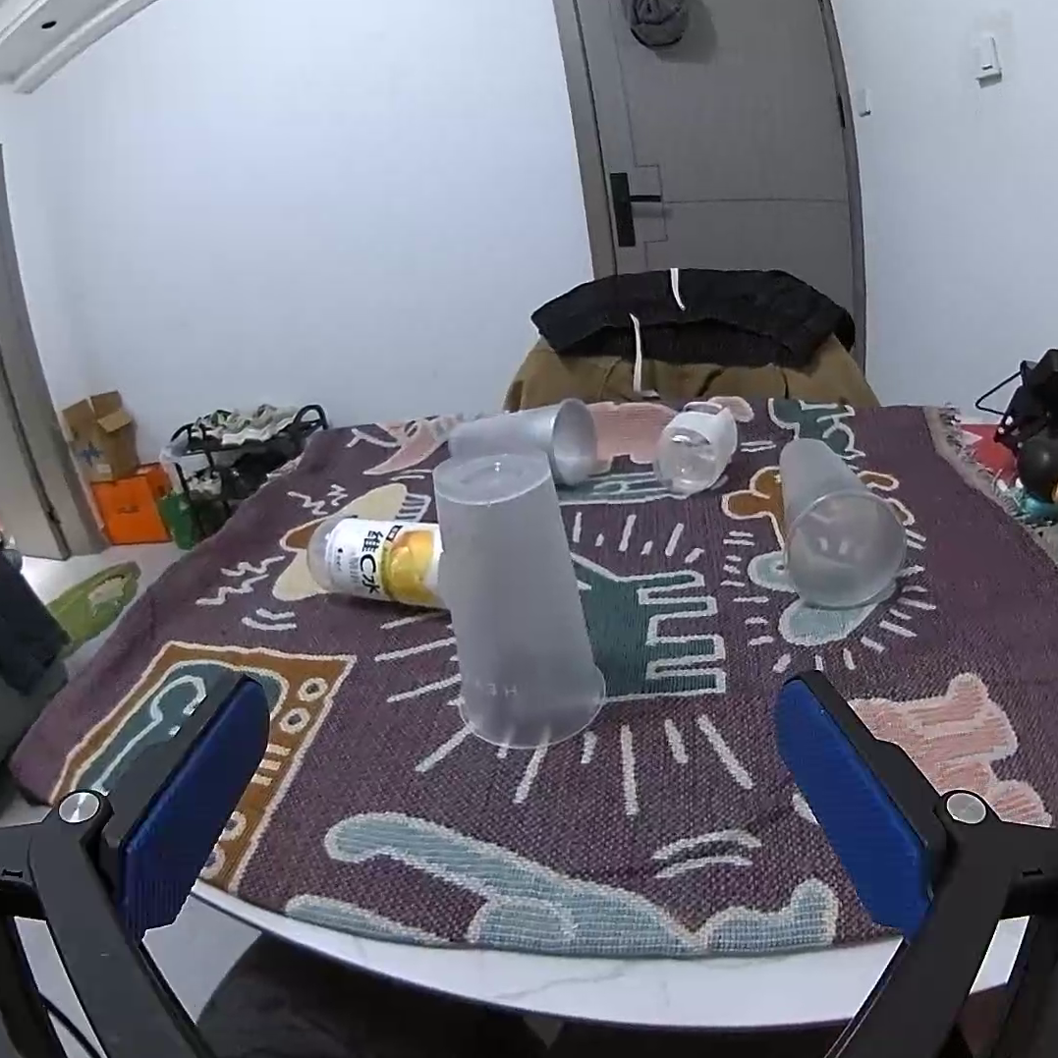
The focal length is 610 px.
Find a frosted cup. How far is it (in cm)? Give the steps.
Location: (507, 575)
Endpoints: (449, 610), (578, 587)
Span in pixels = √((578 - 449)² + (610 - 587)²) = 131 px
Physical span ≈ 6.6 cm
Distance from the camera = focal length × physical span / span in pixels = 610 × 6.6 / 131 = 30.7 cm
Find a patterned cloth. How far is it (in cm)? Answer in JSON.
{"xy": [665, 832], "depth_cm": 25.1}
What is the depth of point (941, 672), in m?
0.291
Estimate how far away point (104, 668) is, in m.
0.396
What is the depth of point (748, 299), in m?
0.811
